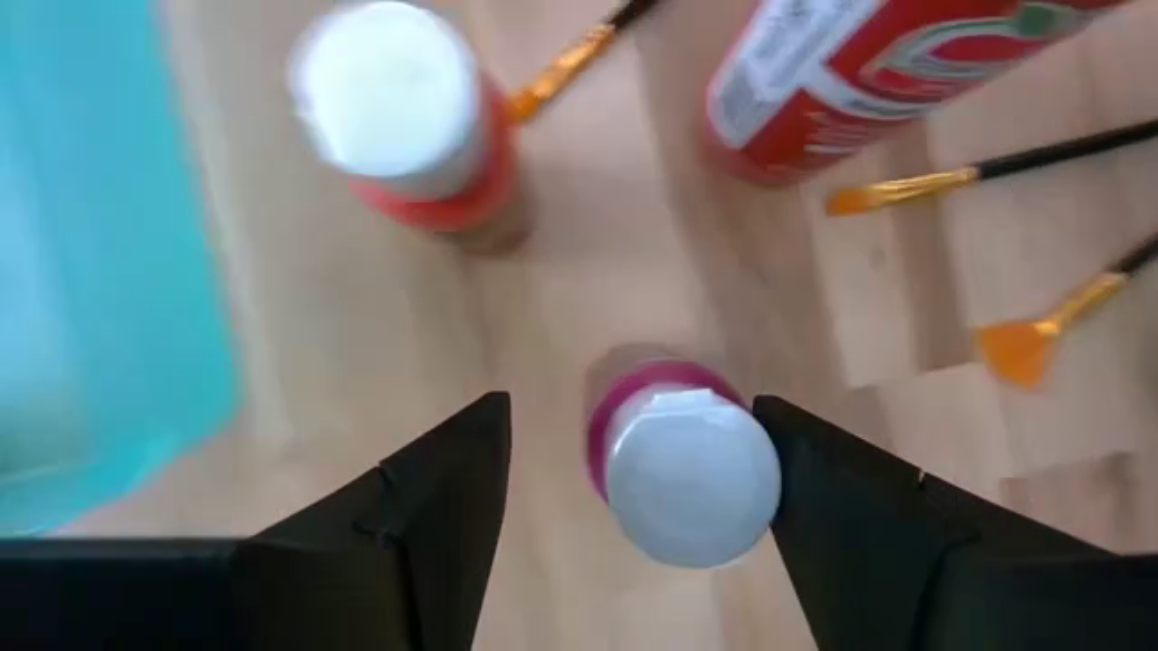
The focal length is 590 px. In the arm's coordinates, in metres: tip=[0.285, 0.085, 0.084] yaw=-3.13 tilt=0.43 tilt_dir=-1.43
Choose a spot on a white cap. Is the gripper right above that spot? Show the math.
White cap: pixel (693, 462)
Going straight down, the gripper lands at: (637, 432)
Gap right in the image ≈ 0.008 m
Gap up in the image ≈ -0.003 m
Image right, in the arm's axes = (cos(yaw), sin(yaw)) = (cos(-3.13), sin(-3.13)) = (-1.000, -0.012)
Image up, in the arm's axes = (-sin(yaw), cos(yaw)) = (0.012, -1.000)
Move = gap right × image right + gap up × image up = 0.008 × (-1.000, -0.012) + (-0.003) × (0.012, -1.000) = (-0.008, 0.003) m
New position = tip + move = (0.285, 0.085) + (-0.008, 0.003) = (0.277, 0.088) m
Distance to move = √((-0.008)² + 0.003²) = 0.009 m
Lined up (within 0.02 m)? 0.009 < 0.02, so yes
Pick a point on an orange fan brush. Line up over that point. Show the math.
Orange fan brush: pixel (1019, 342)
Going straight down, the gripper lands at: (637, 432)
Gap right in the image ≈ 0.127 m
Gap up in the image ≈ 0.022 m
Image right, in the arm's axes = (cos(yaw), sin(yaw)) = (cos(-3.13), sin(-3.13)) = (-1.000, -0.012)
Image up, in the arm's axes = (-sin(yaw), cos(yaw)) = (0.012, -1.000)
Move = gap right × image right + gap up × image up = 0.127 × (-1.000, -0.012) + 0.022 × (0.012, -1.000) = (-0.127, -0.024) m
New position = tip + move = (0.285, 0.085) + (-0.127, -0.024) = (0.158, 0.061) m
Distance to move = √((-0.127)² + (-0.024)²) = 0.129 m
Already lined up (within 0.02 m)? 0.129 ≥ 0.02, so no
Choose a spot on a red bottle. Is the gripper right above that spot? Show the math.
Red bottle: pixel (838, 69)
Going straight down, the gripper lands at: (637, 432)
Gap right in the image ≈ 0.037 m
Gap up in the image ≈ 0.067 m
Image right, in the arm's axes = (cos(yaw), sin(yaw)) = (cos(-3.13), sin(-3.13)) = (-1.000, -0.012)
Image up, in the arm's axes = (-sin(yaw), cos(yaw)) = (0.012, -1.000)
Move = gap right × image right + gap up × image up = 0.037 × (-1.000, -0.012) + 0.067 × (0.012, -1.000) = (-0.036, -0.067) m
New position = tip + move = (0.285, 0.085) + (-0.036, -0.067) = (0.249, 0.018) m
Distance to move = √((-0.036)² + (-0.067)²) = 0.076 m
Lined up (within 0.02 m)? 0.076 ≥ 0.02, so no
